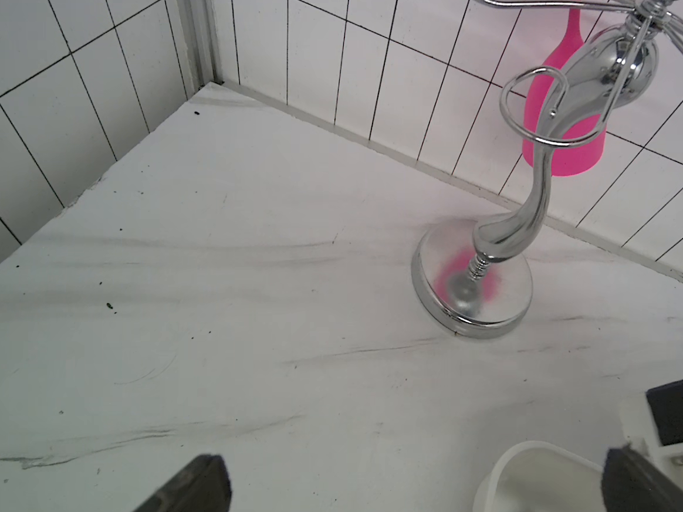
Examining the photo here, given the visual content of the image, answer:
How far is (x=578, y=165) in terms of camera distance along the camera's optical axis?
1.155ft

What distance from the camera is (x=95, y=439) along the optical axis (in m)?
0.34

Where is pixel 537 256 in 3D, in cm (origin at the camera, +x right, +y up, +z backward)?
(26.3, -0.1, -49.2)

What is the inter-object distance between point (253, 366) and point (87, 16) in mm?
366

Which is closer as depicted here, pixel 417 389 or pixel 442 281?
pixel 417 389

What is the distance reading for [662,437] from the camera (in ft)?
0.62

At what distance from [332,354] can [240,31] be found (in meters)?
0.43

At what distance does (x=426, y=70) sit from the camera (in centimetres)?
48.0

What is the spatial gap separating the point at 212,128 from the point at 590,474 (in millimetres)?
541

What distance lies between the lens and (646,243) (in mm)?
519

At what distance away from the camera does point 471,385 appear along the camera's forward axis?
1.282 ft

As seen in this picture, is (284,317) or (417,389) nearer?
(417,389)

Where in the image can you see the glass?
(578, 153)

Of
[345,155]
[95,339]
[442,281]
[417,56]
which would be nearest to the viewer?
[95,339]

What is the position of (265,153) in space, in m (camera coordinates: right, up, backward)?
(-0.093, 0.125, -0.528)

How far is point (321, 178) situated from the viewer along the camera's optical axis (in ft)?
1.70

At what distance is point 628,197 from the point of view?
0.48 m

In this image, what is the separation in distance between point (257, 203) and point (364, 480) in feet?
0.98
